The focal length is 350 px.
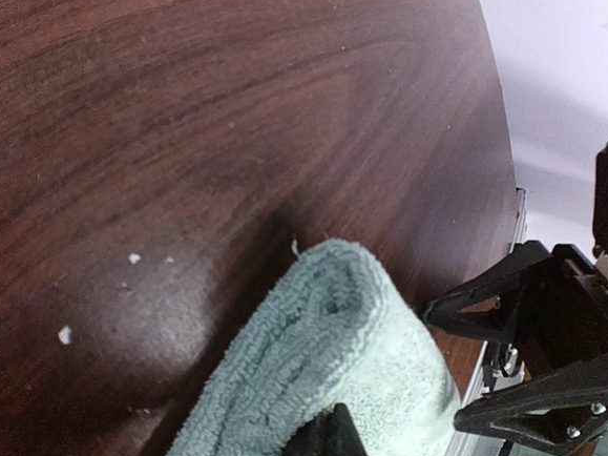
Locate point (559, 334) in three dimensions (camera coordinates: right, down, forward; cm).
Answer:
(13.7, 5.7, 14.9)

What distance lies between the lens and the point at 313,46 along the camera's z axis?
10.7cm

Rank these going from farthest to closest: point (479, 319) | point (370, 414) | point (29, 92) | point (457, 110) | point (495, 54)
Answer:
point (495, 54) > point (457, 110) > point (479, 319) > point (370, 414) > point (29, 92)

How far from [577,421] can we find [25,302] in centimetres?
20.1

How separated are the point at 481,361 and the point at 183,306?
33.4cm

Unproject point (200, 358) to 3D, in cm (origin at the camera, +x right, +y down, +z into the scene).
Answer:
(-2.6, 3.2, 8.0)

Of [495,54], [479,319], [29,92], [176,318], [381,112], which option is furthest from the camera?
[495,54]

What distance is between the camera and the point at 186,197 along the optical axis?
3.02 inches

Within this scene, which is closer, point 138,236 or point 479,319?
point 138,236

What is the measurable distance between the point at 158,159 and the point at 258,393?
0.058 m

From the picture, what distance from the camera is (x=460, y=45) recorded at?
0.234 m

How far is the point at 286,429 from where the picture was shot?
7.1cm

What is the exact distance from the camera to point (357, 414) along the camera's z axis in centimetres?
9.5

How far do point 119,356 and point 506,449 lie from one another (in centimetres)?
84.7

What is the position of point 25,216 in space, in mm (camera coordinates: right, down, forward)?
(-50, -2, 51)

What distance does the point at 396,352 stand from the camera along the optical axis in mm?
103

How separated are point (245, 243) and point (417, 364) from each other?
2.84 inches

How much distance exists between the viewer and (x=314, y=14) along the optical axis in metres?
0.107

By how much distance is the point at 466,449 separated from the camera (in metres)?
0.290

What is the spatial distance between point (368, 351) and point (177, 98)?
73mm

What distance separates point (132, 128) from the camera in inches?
2.60

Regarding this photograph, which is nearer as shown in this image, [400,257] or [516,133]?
[400,257]
